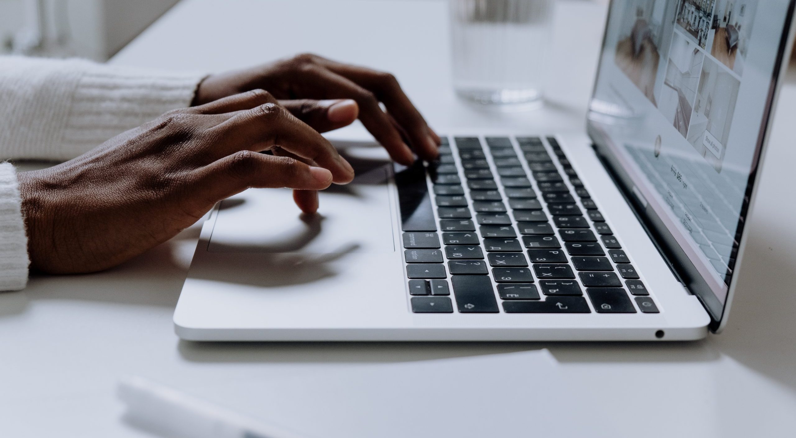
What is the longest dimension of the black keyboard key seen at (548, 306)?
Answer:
34 millimeters
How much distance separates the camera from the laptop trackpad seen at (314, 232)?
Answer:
459 millimeters
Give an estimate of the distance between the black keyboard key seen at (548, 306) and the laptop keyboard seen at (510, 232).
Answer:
66 millimeters
